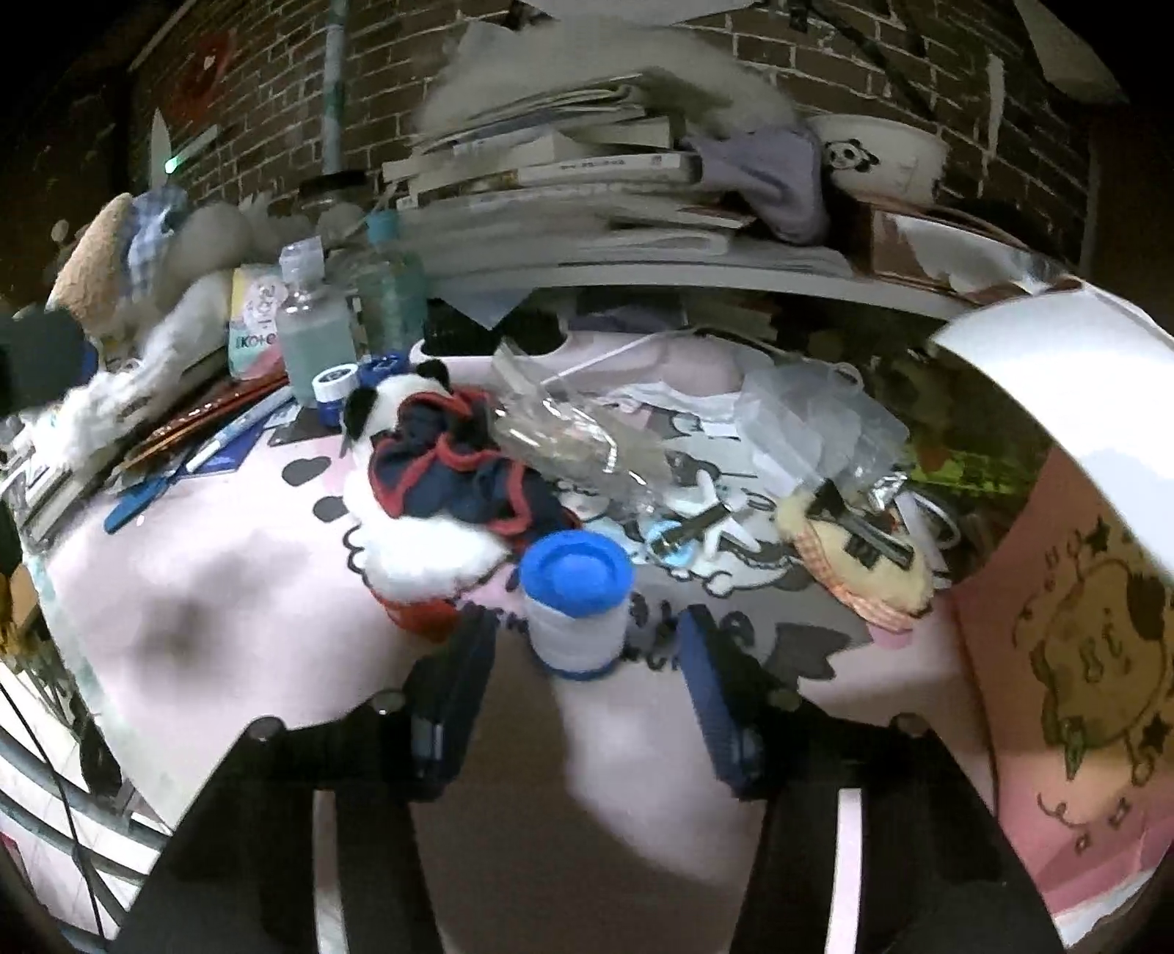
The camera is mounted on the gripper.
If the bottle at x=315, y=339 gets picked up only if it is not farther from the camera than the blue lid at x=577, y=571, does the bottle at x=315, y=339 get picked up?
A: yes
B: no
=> B
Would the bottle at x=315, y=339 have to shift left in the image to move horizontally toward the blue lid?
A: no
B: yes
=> A
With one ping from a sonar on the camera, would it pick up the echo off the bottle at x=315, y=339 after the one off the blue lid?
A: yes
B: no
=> A
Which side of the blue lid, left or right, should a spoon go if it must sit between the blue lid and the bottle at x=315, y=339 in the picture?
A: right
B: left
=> B
